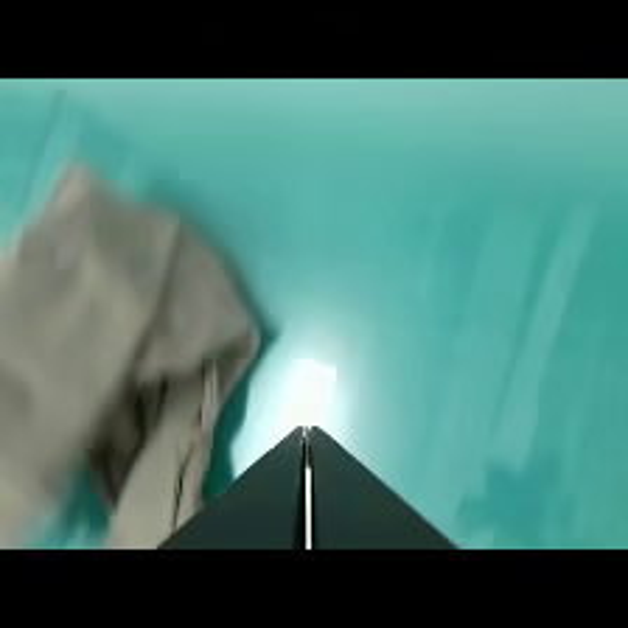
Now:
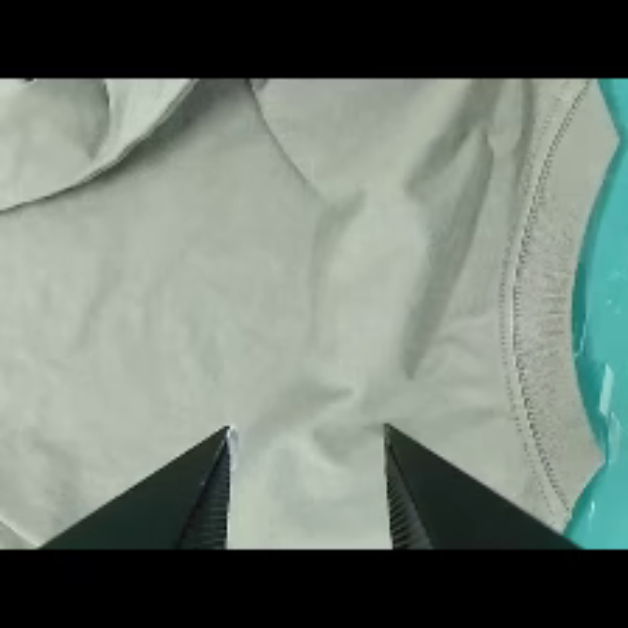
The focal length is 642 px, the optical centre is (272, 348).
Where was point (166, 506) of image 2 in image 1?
on the gripper
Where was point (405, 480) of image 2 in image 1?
on the gripper
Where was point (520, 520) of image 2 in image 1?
on the gripper
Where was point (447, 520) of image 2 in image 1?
on the gripper
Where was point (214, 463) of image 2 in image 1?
on the gripper
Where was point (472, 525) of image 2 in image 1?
on the gripper
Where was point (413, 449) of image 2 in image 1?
on the gripper
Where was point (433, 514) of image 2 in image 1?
on the gripper
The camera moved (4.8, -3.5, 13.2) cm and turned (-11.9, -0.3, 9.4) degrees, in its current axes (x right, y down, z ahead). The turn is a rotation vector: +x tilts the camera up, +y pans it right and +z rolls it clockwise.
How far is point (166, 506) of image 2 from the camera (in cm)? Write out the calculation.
Same point in image 1: it moves with the camera, so can't triangulate
Depth ≈ 11.9 cm
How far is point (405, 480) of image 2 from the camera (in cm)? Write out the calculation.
Same point in image 1: it moves with the camera, so can't triangulate
Depth ≈ 14.9 cm
